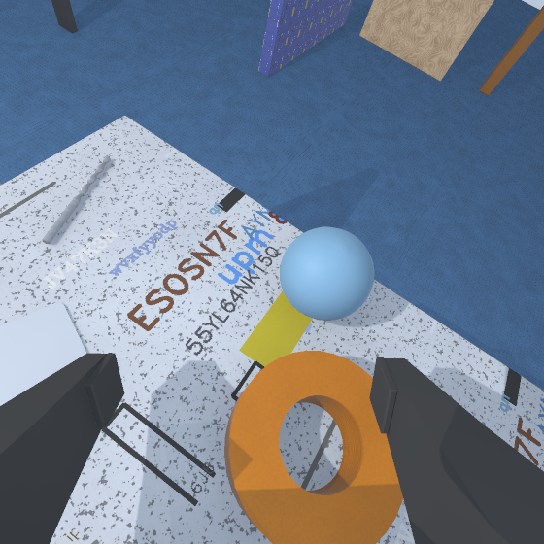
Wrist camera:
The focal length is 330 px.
Input: In the gripper's own frame, what is the left/right and up/down move toward the roll of tape seen at (359,473) in centimetres?
Output: Right 4.0 centimeters, then down 3.5 centimeters.
Input: How much should the hand move up or down, in its own frame, to line up with the drill bit seen at (74,204) in centimetres?
Output: Up 4.1 centimeters.
Input: Left or right: which way must the jaws travel to line up with the drill bit seen at (74,204)?
Output: Left.
Input: Before approaching the ball seen at (326,273), how far must I move horizontally and vertically to be lined up in centimetres?
Output: Right 3.0 centimeters, then up 2.3 centimeters.
Input: How far vertically does the point at (175,151) sit from the gripper's forward line, in the gripper's own frame in centimetres?
Output: Up 6.2 centimeters.
Input: Project the fingertip-to-ball seen at (326,273) vector onto the approach axis: how long is it in centimetres?
Output: 3.3 centimeters.
Input: Could you tell me how far to the left or right the point at (175,151) is from the fingers in centimetres?
Output: Left 5.2 centimeters.
Input: Tell me how much farther the gripper must advance to line up with the point at (119,357). (in centimetres)
Output: 2.1 centimeters.
